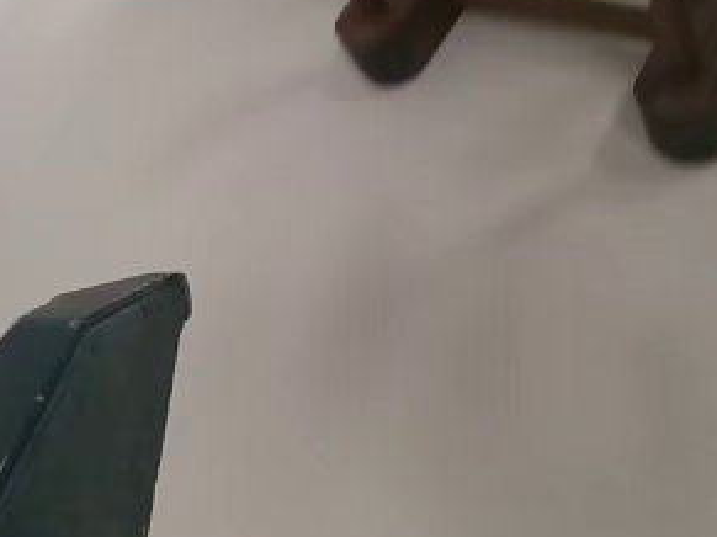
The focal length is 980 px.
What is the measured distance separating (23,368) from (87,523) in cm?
1.3

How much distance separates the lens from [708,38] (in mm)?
211

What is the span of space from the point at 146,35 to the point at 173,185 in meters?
0.076

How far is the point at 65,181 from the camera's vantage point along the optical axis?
0.317 metres

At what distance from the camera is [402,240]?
0.244m

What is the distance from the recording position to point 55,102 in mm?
344

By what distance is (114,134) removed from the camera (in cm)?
31.9

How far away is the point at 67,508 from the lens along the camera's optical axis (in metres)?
0.073

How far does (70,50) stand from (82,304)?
11.45 inches

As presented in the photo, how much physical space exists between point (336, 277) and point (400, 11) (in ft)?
0.247

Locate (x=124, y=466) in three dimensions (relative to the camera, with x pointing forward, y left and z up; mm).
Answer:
(86, 20, -17)

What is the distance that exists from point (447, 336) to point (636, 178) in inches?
2.26

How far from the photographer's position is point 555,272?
0.718ft

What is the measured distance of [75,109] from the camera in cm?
33.7

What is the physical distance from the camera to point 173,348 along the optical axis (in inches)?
4.04

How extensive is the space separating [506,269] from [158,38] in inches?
6.73

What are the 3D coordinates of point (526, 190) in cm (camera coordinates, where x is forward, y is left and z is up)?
(23.5, -4.1, 1.9)

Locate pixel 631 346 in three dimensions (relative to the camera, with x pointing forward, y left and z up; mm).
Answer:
(201, -57, -16)
